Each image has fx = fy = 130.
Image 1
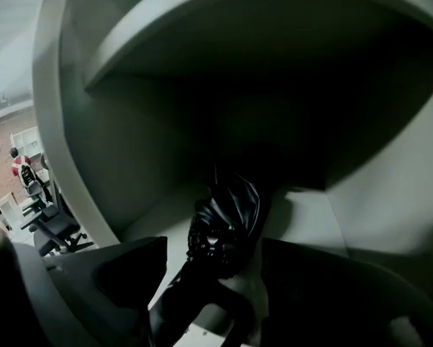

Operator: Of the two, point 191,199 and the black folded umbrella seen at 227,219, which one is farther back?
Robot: Point 191,199, I'd say.
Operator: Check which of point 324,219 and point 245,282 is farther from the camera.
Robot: Point 324,219, it's more distant.
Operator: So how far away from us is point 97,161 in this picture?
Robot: 3.7 inches from the camera.
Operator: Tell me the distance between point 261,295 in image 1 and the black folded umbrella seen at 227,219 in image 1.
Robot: approx 3.0 inches
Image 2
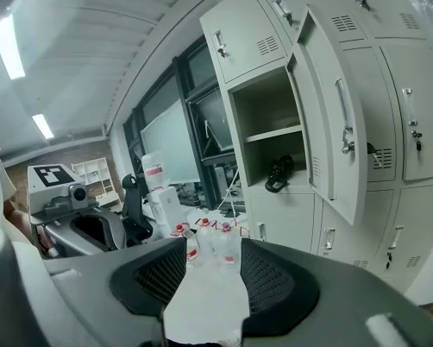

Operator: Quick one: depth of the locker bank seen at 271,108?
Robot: That's 28.6 inches.
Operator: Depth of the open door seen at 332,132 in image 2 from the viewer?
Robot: About 9.1 inches.
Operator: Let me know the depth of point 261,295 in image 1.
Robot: Roughly 3.3 inches from the viewpoint.
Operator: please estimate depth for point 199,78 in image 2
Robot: It's about 60.8 inches away.
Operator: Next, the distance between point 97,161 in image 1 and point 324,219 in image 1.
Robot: Just about 11.2 inches.
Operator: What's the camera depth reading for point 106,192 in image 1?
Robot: I'd estimate 4.2 inches.
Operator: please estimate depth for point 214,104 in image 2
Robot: That's 60.7 inches.
